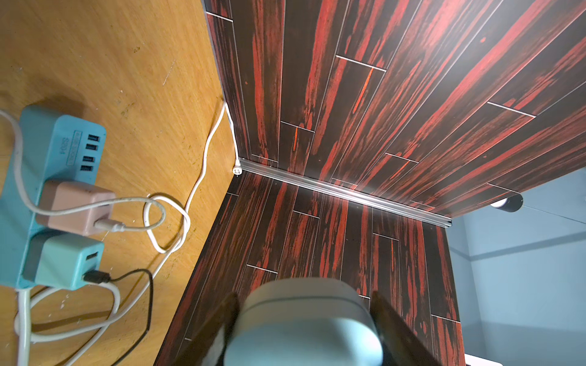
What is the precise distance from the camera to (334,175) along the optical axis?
0.817 metres

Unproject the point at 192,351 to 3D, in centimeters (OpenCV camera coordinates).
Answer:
(-3.6, 5.2, 6.8)

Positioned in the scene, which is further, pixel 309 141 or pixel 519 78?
pixel 309 141

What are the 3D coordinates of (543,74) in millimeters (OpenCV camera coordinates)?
(444, -190, 374)

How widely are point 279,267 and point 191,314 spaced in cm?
30.0

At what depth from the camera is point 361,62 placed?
0.425m

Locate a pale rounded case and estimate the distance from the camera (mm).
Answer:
[304,319], 68 mm

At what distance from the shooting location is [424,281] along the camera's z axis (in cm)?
82.6

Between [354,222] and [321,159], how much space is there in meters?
0.309

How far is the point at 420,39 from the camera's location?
36.5 cm

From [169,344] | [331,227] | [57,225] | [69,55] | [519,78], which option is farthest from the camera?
[331,227]

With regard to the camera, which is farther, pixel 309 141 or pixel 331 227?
pixel 331 227

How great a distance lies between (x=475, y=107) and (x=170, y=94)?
62.1cm

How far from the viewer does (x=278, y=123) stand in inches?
24.92

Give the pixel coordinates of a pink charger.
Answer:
(72, 203)

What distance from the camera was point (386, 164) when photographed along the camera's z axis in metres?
0.690

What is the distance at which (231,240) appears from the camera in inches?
29.43

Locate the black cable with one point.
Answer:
(150, 301)

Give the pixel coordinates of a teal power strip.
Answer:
(33,165)

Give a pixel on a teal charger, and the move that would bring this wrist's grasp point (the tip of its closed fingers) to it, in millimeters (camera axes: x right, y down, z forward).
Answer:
(66, 260), offset (-211, 12, 89)

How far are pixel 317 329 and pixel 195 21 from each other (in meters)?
0.485

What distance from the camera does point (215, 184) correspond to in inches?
25.66
